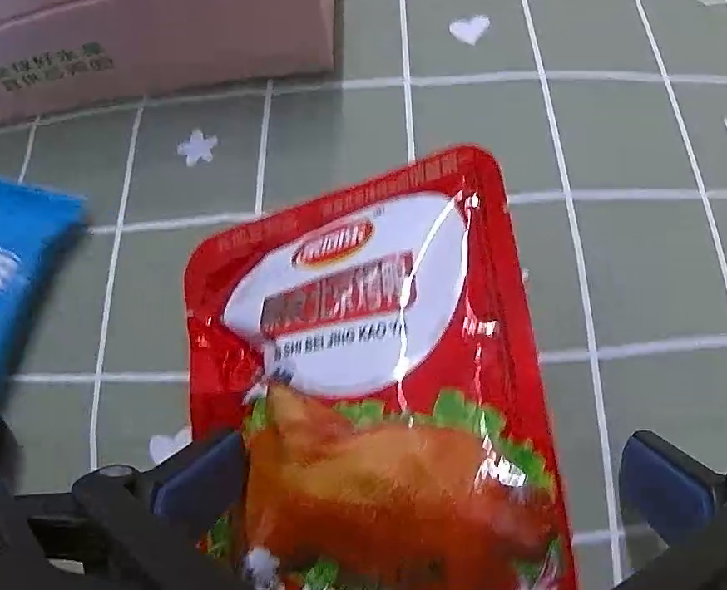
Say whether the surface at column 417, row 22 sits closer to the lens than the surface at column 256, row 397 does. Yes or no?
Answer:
No.
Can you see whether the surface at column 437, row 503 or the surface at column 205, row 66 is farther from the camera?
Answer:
The surface at column 205, row 66.
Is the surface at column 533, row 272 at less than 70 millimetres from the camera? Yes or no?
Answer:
No.
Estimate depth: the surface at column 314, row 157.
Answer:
194 millimetres.
